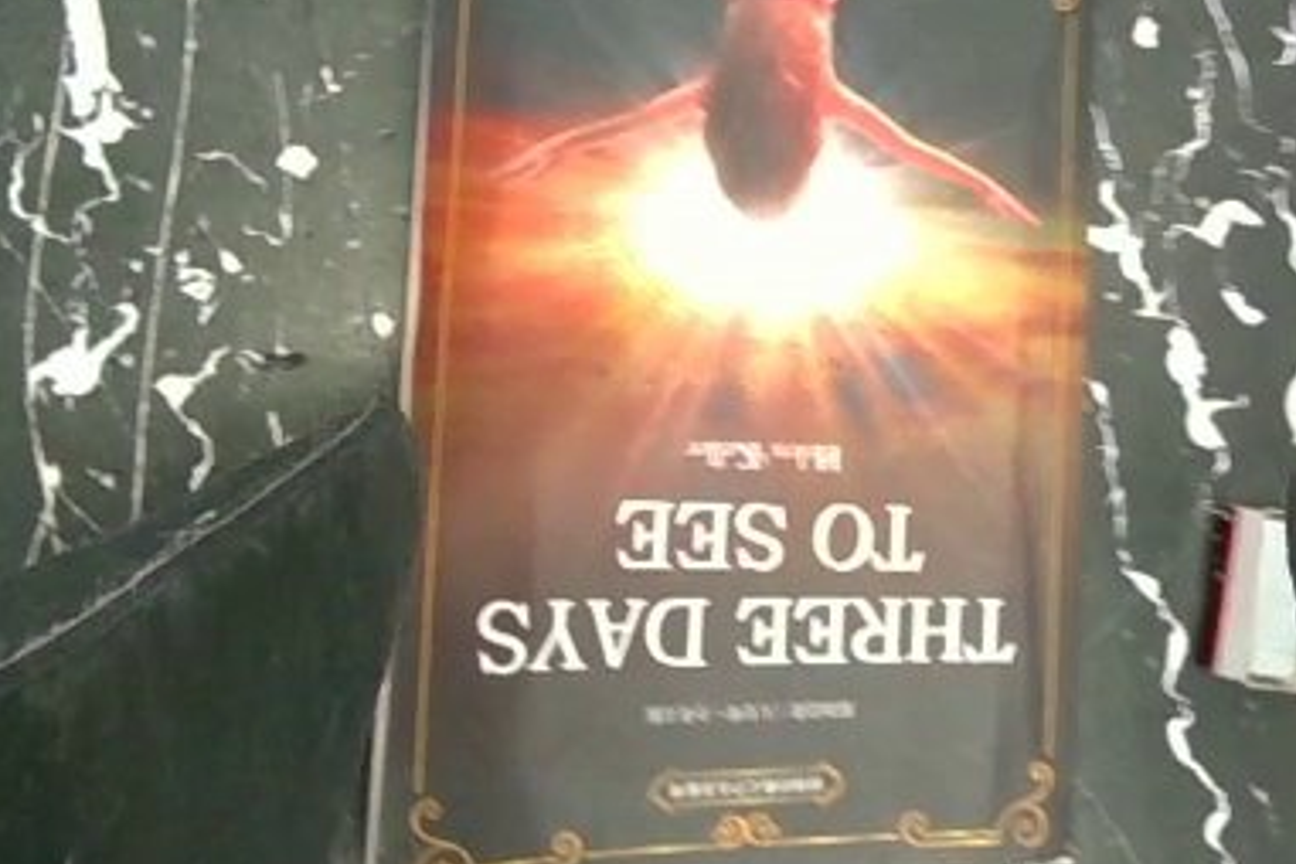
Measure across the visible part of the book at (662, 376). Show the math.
Physical size: about 14.2 cm
Edge pixels: (407, 364), (1083, 397)
Size in the image = sqrt((1083 - 407)^2 + (397 - 364)^2) = 677 px
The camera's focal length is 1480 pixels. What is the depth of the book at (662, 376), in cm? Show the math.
Depth = focal length * physical size / size in the image = 1480 * 14.2 / 677 = 31.0 cm
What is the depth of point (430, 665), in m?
0.269
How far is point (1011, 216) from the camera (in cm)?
32.1
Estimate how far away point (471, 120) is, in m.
0.280
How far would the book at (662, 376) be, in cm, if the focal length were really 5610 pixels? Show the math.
Depth = focal length * physical size / size in the image = 5610 * 14.2 / 677 = 117.7 cm
